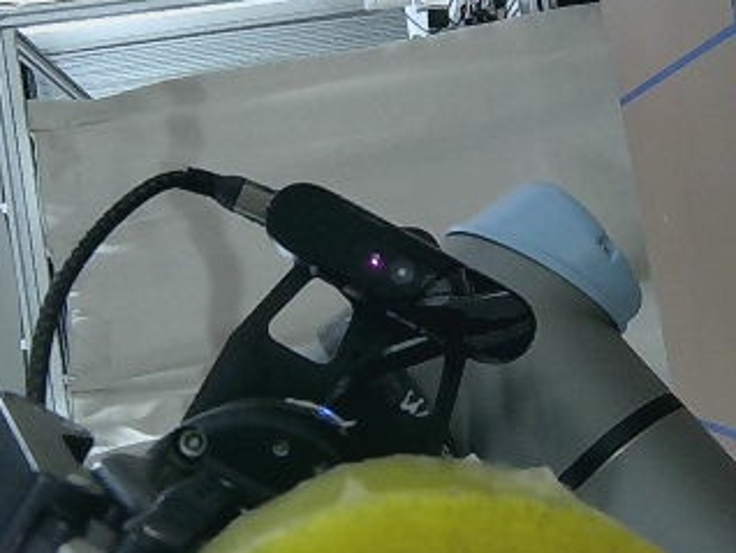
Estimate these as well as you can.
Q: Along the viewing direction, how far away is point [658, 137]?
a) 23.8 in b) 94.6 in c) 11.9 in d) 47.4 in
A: d
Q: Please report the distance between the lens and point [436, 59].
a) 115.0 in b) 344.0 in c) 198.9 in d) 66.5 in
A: d
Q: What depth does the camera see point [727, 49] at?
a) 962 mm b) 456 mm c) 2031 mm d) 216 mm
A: a
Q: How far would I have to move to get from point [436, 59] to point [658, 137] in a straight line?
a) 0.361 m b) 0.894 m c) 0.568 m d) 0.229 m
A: c
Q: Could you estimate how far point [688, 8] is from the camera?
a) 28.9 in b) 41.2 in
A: b
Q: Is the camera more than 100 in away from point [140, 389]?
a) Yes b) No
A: b
